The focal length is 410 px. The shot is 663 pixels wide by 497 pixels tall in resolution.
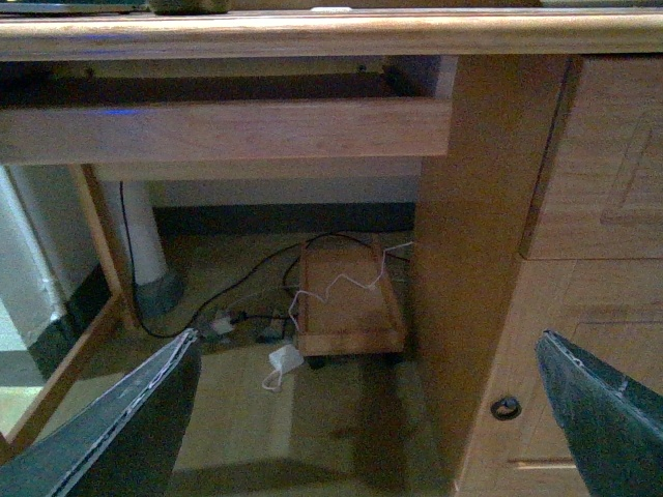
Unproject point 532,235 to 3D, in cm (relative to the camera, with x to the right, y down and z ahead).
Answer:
(20.6, -1.8, 42.0)

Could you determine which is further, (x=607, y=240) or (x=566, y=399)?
(x=607, y=240)

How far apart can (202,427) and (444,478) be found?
1.594 ft

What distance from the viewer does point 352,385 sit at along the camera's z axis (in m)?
0.918

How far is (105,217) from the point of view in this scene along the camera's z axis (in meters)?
0.952

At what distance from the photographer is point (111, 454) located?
0.219ft

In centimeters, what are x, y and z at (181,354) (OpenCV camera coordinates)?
(-3.3, 2.2, 8.9)

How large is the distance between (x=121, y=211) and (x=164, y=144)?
2.335ft

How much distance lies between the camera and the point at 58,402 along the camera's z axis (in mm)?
879

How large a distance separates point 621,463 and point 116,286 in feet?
3.664

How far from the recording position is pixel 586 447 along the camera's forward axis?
0.085 metres

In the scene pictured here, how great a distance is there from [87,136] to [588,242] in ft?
1.613

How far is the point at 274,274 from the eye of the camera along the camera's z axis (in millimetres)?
1283

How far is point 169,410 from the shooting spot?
8.4cm

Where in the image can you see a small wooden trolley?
(347, 300)

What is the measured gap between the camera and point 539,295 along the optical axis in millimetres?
461

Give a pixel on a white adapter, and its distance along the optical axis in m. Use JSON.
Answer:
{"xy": [281, 359], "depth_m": 0.966}

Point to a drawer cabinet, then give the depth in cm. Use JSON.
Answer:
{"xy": [592, 311], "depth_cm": 47.2}

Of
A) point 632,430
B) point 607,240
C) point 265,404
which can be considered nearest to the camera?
point 632,430

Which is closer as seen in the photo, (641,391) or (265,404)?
(641,391)
